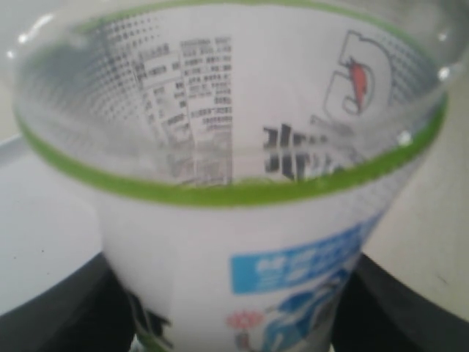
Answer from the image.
Determine the left-right offset of the white tray near (49, 236) from the fingertips. (Unit: mm)
Roughly 102mm left.

How far away along the pointing direction is the white tray near (49, 236) from the gripper fingertips? (Unit: mm)
Estimated 70mm.

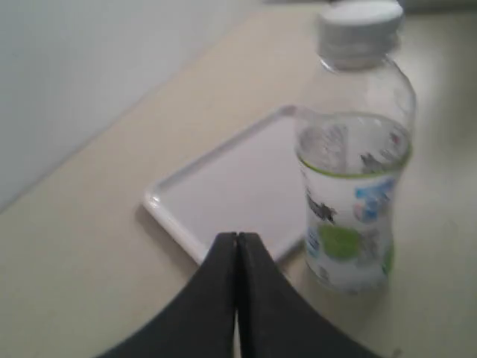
Determine the left-right offset of the white tray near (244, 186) from the fingertips. (Unit: mm)
Roughly 6mm right.

How far away along the pointing direction is the white tray from the gripper fingertips? (Unit: mm)
Estimated 281mm.

